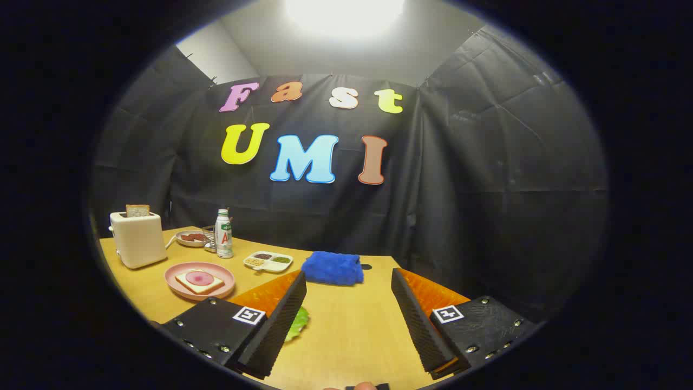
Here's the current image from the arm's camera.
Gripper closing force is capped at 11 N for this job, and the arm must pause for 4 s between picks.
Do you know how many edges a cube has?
A cube has 12 edges.
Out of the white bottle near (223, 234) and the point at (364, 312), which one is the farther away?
The white bottle near (223, 234).
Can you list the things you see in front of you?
I see a toaster with bread in it, a white bottle, a pink plate with food on it, a small divided dish, a blue cloth, something leafy and green, a table, colourful letters on a black curtain, and my gripper fingers.
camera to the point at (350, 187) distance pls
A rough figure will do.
Roughly 38 inches.
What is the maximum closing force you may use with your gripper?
My gripper's closing force is capped at 11 N.
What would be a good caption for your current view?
A robot gripper faces a breakfast table beneath colourful letters.
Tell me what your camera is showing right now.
It shows a fisheye view of a table set with food and a toaster, with my two gripper fingers reaching in from the bottom and a black curtain with colourful letters behind.
